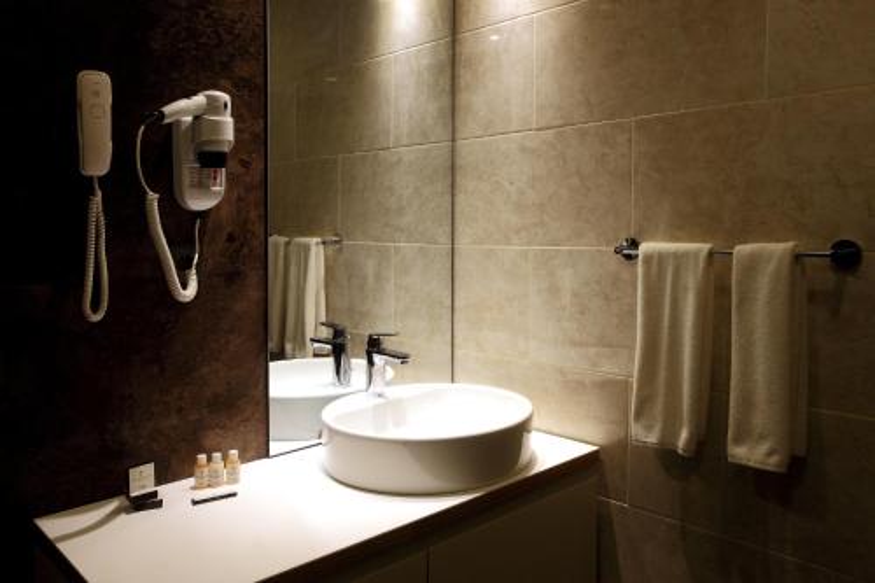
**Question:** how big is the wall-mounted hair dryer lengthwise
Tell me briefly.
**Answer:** Around 41 centimetres long.

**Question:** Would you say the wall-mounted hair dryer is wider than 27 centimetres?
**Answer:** no

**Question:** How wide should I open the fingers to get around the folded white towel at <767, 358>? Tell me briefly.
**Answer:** roughly 15 centimetres

